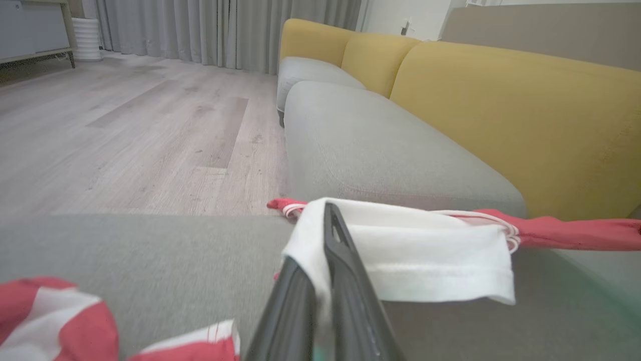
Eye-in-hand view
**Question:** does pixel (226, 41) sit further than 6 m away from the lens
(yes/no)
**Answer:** No.

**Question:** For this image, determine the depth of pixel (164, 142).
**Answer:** 1.17 m.

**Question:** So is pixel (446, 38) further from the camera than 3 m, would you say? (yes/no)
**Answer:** No.

